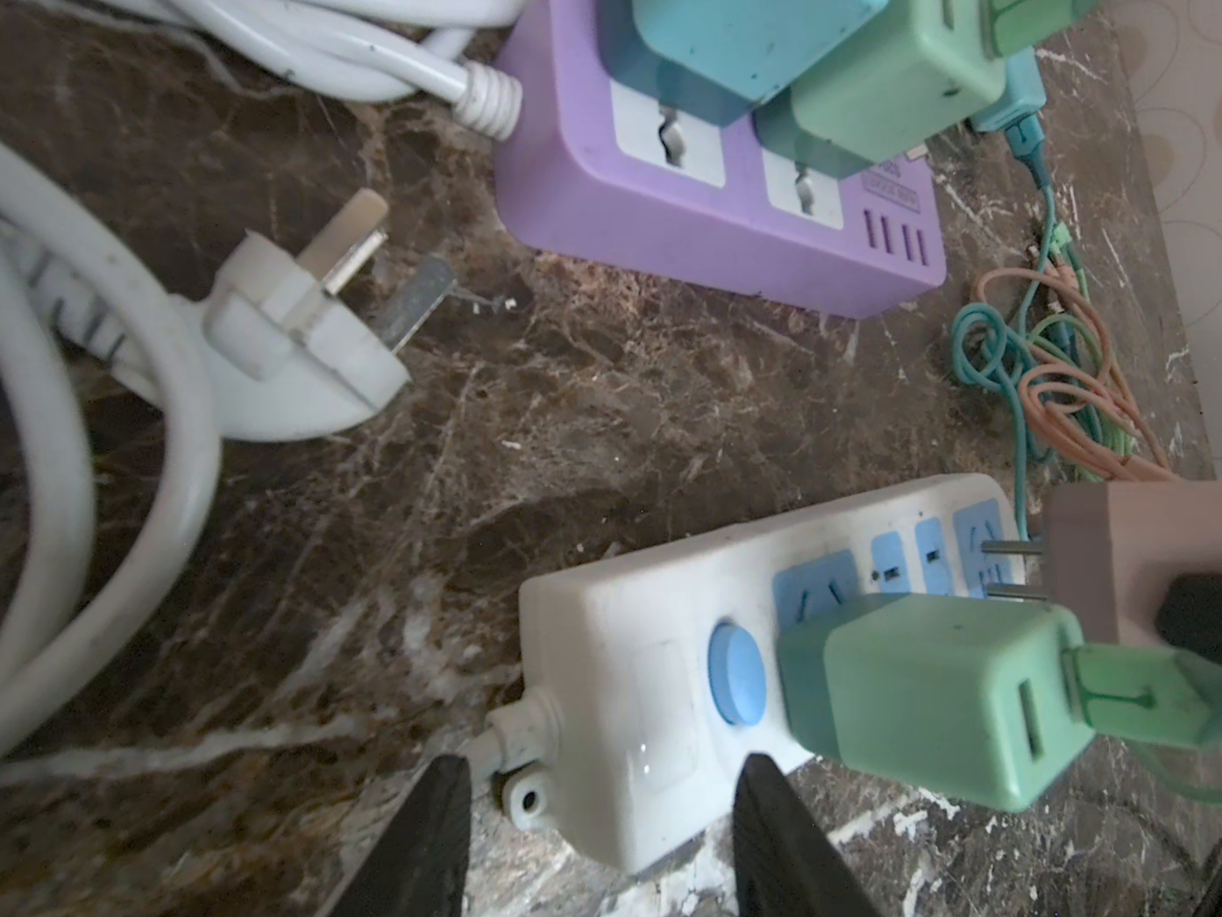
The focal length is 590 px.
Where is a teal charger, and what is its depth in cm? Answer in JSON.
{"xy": [721, 7], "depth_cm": 11.1}
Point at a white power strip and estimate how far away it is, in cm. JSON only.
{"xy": [628, 781], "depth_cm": 10.7}
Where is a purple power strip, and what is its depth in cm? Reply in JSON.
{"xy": [599, 204], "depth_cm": 13.2}
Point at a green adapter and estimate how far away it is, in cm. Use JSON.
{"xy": [926, 690], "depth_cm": 10.6}
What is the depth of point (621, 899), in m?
0.135
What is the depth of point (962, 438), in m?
0.261
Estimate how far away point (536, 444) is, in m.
0.140
